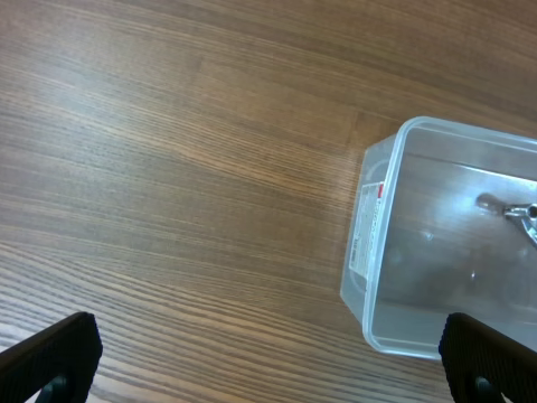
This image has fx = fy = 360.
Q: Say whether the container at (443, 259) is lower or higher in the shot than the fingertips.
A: In the shot, the container at (443, 259) appears higher than the fingertips.
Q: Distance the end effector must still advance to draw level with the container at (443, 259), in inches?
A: Around 9.8 in forward.
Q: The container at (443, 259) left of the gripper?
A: No
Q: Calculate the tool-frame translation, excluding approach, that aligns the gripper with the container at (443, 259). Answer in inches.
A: Shift 7.1 in right and 6.0 in down.
